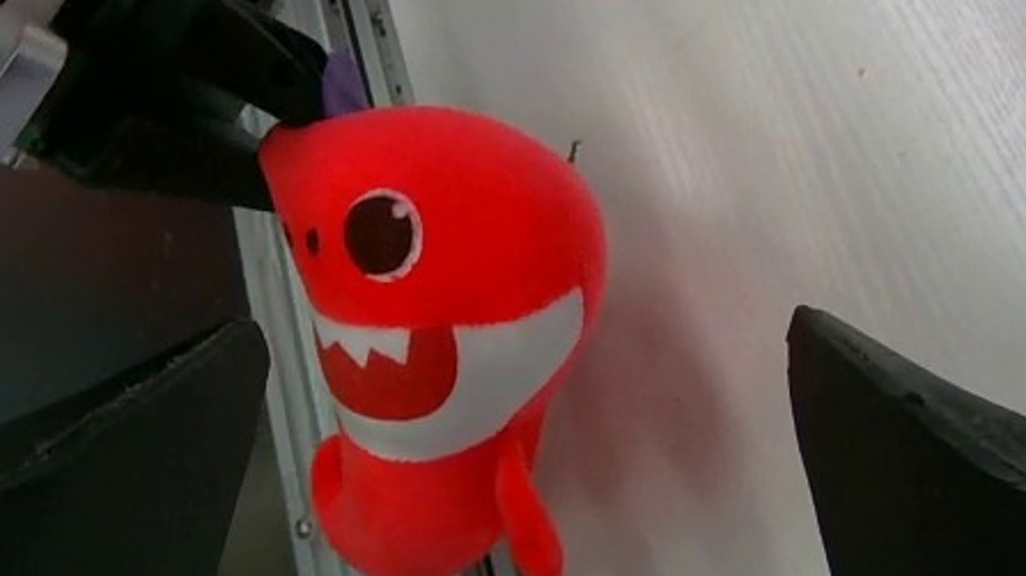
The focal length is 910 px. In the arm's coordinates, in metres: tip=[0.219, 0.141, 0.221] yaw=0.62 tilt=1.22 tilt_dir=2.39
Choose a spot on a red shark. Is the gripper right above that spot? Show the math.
Red shark: at (446, 239)
Spot straight below the gripper: (826, 415)
Offset right in the picture ≈ -0.056 m
Offset up in the picture ≈ 0.036 m
Picture right, in the arm's axes = (cos(yaw), sin(yaw)) = (cos(0.62), sin(0.62)) = (0.814, 0.581)
Picture up, in the arm's axes = (-sin(yaw), cos(yaw)) = (-0.581, 0.814)
Move = offset right × picture right + offset up × picture up = -0.056 × (0.814, 0.581) + 0.036 × (-0.581, 0.814) = (-0.067, -0.003) m
Target = tip + move = (0.219, 0.141) + (-0.067, -0.003) = (0.152, 0.138) m
Length of the move = √((-0.067)² + (-0.003)²) = 0.067 m
Lined up (within 0.02 m)? 0.067 ≥ 0.02, so no
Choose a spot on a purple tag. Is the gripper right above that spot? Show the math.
Purple tag: at (345, 95)
Spot straight below the gripper: (826, 415)
Offset right in the picture ≈ -0.104 m
Offset up in the picture ≈ 0.093 m
Picture right, in the arm's axes = (cos(yaw), sin(yaw)) = (cos(0.62), sin(0.62)) = (0.814, 0.581)
Picture up, in the arm's axes = (-sin(yaw), cos(yaw)) = (-0.581, 0.814)
Move = offset right × picture right + offset up × picture up = -0.104 × (0.814, 0.581) + 0.093 × (-0.581, 0.814) = (-0.139, 0.015) m
Target = tip + move = (0.219, 0.141) + (-0.139, 0.015) = (0.080, 0.156) m
Length of the move = √((-0.139)² + 0.015²) = 0.140 m
Lined up (within 0.02 m)? 0.140 ≥ 0.02, so no
